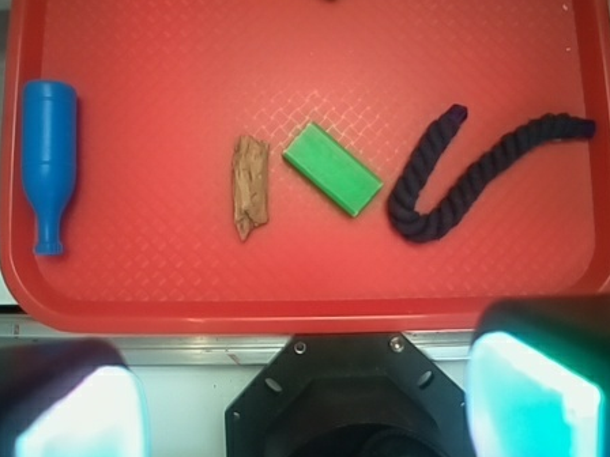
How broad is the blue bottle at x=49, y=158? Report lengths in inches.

~1.2 inches

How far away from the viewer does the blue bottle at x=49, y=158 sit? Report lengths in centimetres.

~26.8 centimetres

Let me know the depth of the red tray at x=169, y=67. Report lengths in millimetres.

~297 millimetres

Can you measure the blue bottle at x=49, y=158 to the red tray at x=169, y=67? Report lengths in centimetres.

~9.6 centimetres

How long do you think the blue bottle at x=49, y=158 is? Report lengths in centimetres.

~10.9 centimetres

